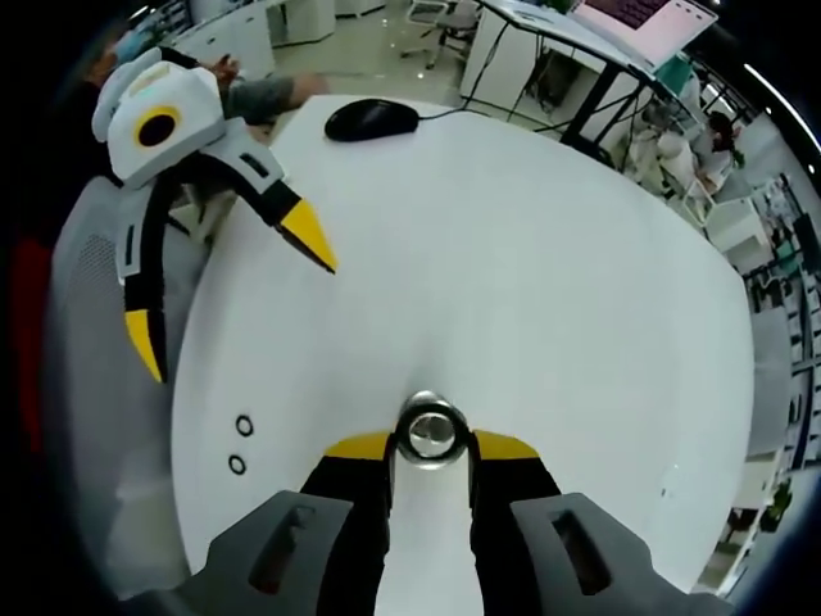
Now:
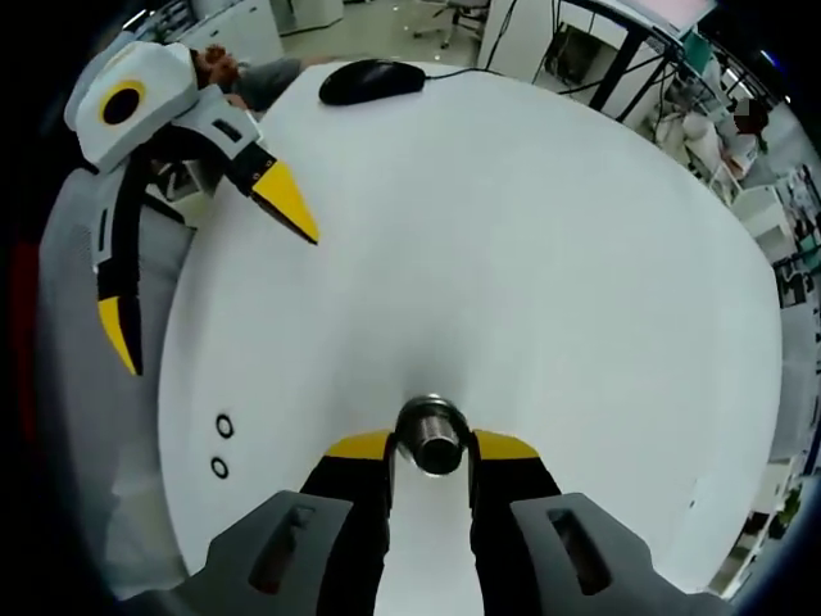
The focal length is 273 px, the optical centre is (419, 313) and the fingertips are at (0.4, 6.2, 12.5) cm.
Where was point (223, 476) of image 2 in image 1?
[240, 473]
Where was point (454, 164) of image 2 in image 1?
[444, 203]
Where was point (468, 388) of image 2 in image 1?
[461, 391]
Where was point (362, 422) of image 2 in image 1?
[363, 423]
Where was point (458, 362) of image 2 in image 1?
[453, 370]
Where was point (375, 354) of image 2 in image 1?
[380, 364]
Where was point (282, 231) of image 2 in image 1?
[302, 259]
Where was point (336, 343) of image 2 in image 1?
[346, 353]
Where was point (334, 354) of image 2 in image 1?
[343, 363]
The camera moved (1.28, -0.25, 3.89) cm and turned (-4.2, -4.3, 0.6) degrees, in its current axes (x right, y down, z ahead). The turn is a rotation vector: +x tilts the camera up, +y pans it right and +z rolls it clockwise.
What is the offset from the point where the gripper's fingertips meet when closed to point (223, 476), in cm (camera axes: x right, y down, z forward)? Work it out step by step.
Match in image 1: (240, 473)
Lens distortion: too large to triangulate
Depth ≈ 14.3 cm
Right of the camera ≈ -15.3 cm
Down from the camera ≈ 12.8 cm
From the fingertips = (right, down, depth) - fingertips = (-15.3, 12.8, 14.3) - (0.4, 6.2, 12.5) = (-15.7, 6.6, 1.8) cm
Between the fingers? no
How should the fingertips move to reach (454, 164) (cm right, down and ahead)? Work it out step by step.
Match in image 1: (444, 203)
Lens distortion: too large to triangulate
Depth ≈ 19.5 cm
Right of the camera ≈ 2.8 cm
Down from the camera ≈ -12.0 cm
From the fingertips = (right, down, depth) - fingertips = (2.8, -12.0, 19.5) - (0.4, 6.2, 12.5) = (2.4, -18.2, 7.0) cm
Between the fingers? no
